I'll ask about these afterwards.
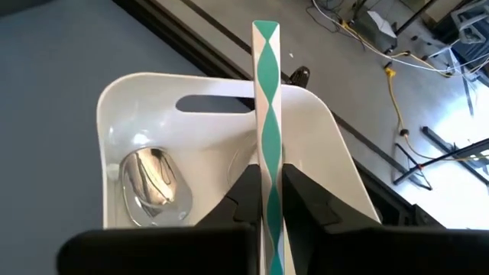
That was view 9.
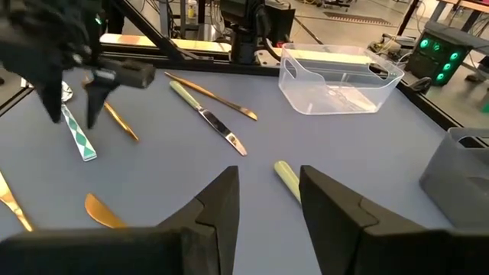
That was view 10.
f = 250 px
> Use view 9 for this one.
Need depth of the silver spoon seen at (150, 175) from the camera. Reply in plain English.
Its depth is about 17.8 cm.
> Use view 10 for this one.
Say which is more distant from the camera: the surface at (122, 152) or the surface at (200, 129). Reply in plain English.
The surface at (200, 129), I'd say.
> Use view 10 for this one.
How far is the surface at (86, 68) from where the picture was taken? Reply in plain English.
Approximately 27.1 cm.
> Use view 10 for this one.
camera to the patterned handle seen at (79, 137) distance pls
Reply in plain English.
Its depth is about 31.9 cm.
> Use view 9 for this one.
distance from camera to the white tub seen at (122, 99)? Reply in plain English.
13.9 cm or so.
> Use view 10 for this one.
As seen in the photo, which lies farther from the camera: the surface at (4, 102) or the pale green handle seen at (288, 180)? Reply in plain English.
The surface at (4, 102) lies farther out.
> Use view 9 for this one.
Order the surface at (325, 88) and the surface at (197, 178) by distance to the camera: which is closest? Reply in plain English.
I'd say the surface at (197, 178).
